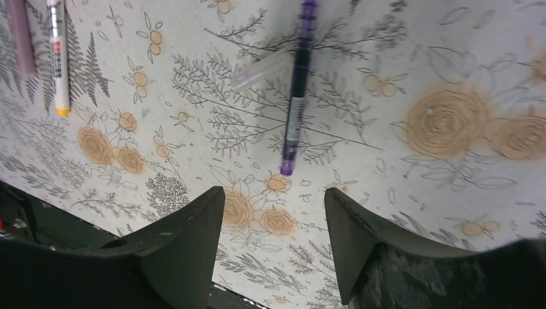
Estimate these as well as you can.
Q: If the image were rotated 180 degrees in its own plane, which side of the lilac pen at column 308, row 17 would the yellow cap at column 61, row 112 be on, left or right?
A: Right.
Q: To guide a person at the camera from the lilac pen at column 308, row 17 to the yellow cap at column 61, row 112, do I say go right or left?
A: Left.
Q: In top-left-origin pixel coordinates, would checking whether the y of the lilac pen at column 308, row 17 is below the y of the yellow cap at column 61, row 112 numerically return true?
A: Yes.
Q: Would a camera move just long enough to touch the lilac pen at column 308, row 17 be too short to touch the yellow cap at column 61, row 112?
A: Yes.
